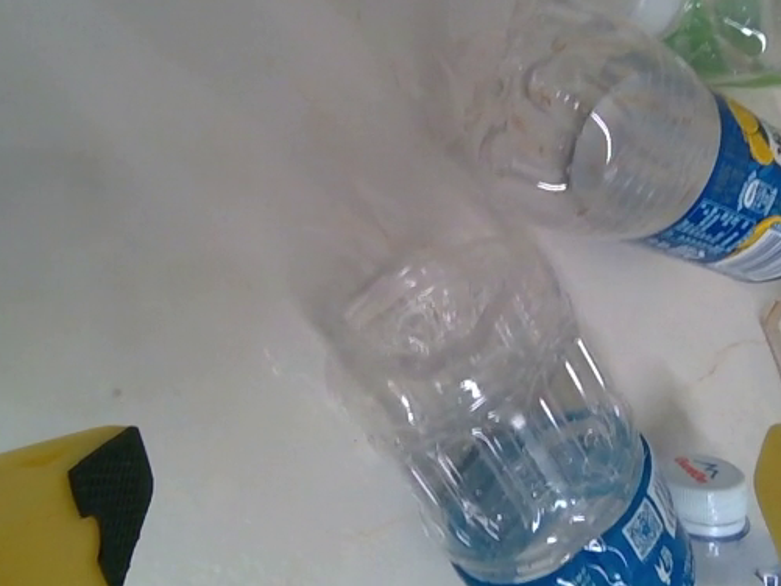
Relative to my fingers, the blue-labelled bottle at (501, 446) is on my right.
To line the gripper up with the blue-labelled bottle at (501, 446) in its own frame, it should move 1.7 centimetres right and 6.9 centimetres down.
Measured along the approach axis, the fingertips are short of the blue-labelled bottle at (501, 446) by 6.9 centimetres.
